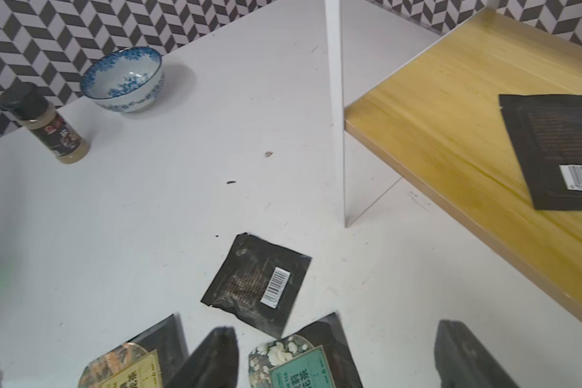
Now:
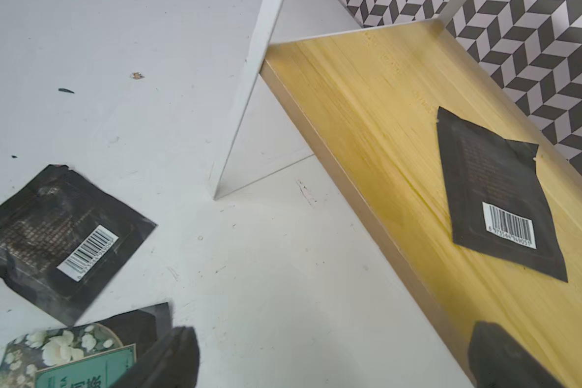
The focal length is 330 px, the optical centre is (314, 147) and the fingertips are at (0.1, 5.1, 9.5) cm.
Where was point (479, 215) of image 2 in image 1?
[557, 178]
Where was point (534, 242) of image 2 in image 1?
out of view
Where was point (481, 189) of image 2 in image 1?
[557, 154]
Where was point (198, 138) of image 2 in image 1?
[321, 184]
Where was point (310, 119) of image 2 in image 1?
[388, 151]
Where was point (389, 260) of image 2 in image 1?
[481, 239]
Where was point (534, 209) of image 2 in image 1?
out of view
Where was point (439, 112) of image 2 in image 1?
[501, 99]
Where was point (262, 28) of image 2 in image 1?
[335, 96]
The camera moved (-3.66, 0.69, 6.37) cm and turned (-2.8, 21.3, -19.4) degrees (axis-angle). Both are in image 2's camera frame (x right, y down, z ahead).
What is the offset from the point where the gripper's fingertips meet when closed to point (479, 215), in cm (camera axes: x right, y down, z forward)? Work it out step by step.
Same point in image 1: (557, 178)
Lens distortion: small
Without the rotation = (557, 178) rotated by (2.8, -21.3, 19.4) degrees = (387, 206)
Shift in x = 387 - 479 = -92 px
Pixels from centre = 387 - 314 = 73 px
Depth = (focal length · move right - pixels from centre · move ahead) / shift = (330 · (-3.66) - 73 · 6.37) / (-92) = (-1207.8 - 465.01) / (-92) = -1672.81 / (-92) = 18.2 cm
Right of the camera ≈ 9.1 cm
Down from the camera ≈ 3.5 cm
From the fingertips = (right, down, depth) - fingertips = (9.1, 3.5, 18.2) - (0.1, 5.1, 9.5) = (9.0, -1.6, 8.7) cm
Between the fingers? no
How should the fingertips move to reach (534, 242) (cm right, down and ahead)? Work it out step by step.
Same point in image 1: out of view, so can't triangulate
Depth ≈ 18.7 cm
Right of the camera ≈ 12.4 cm
Down from the camera ≈ 5.0 cm
From the fingertips = (right, down, depth) - fingertips = (12.4, 5.0, 18.7) - (0.1, 5.1, 9.5) = (12.3, -0.1, 9.2) cm
Between the fingers? no
